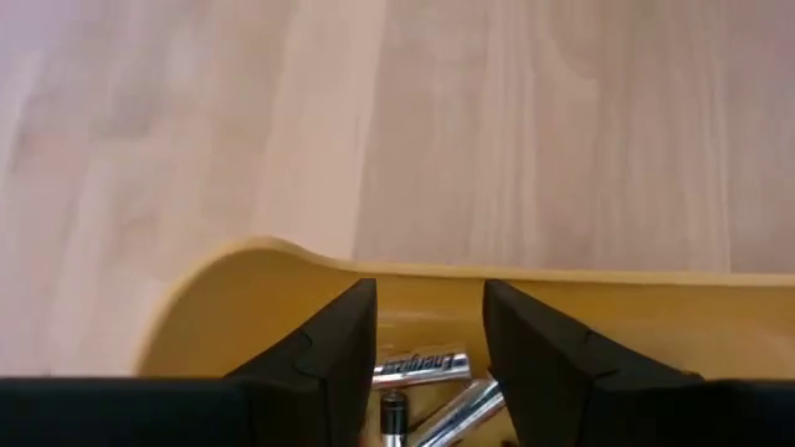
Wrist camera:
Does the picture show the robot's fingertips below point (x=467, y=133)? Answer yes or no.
Yes.
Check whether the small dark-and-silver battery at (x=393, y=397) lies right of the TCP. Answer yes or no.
No.
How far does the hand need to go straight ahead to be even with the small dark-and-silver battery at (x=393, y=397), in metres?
0.020
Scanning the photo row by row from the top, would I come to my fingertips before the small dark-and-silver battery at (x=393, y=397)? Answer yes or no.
Yes.
